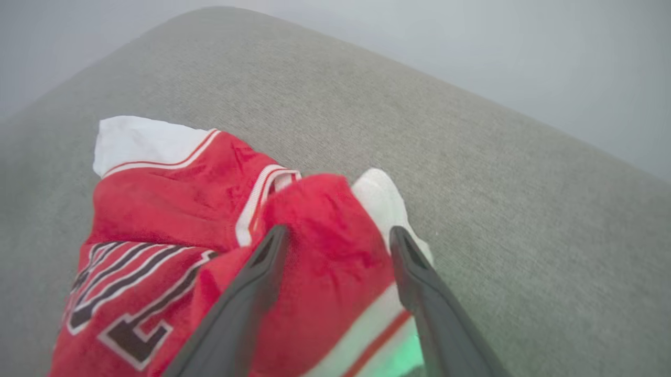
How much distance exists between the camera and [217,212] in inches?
6.65

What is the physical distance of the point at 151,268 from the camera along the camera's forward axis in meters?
0.11

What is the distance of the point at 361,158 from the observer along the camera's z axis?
0.677ft

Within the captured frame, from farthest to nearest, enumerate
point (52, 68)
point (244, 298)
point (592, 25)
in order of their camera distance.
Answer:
point (52, 68) → point (592, 25) → point (244, 298)

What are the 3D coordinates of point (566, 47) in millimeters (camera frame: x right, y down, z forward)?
(267, -162, 290)

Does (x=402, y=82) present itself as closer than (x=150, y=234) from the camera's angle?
No

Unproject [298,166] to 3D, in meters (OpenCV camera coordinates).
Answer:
(-0.029, -0.017, 0.205)

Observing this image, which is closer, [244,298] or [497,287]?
[244,298]

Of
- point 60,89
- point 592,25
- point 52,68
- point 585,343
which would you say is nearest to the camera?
point 585,343

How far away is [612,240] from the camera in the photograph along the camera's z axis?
0.16 meters

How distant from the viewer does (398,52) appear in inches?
17.13

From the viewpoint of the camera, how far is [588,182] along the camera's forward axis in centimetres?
19.1

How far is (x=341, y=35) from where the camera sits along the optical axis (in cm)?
48.2

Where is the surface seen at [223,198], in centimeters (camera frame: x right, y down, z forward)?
(-7.7, 0.7, 18.1)

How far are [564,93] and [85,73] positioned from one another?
0.64 metres

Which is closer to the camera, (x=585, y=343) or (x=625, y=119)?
(x=585, y=343)

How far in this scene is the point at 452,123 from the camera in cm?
22.9

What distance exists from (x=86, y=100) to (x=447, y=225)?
42.0 cm

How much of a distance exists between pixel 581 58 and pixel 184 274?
434mm

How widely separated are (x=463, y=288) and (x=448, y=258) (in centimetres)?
1.8

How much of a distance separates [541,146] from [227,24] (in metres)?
0.43

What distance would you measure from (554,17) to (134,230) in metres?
0.44

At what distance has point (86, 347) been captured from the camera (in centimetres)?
9.5
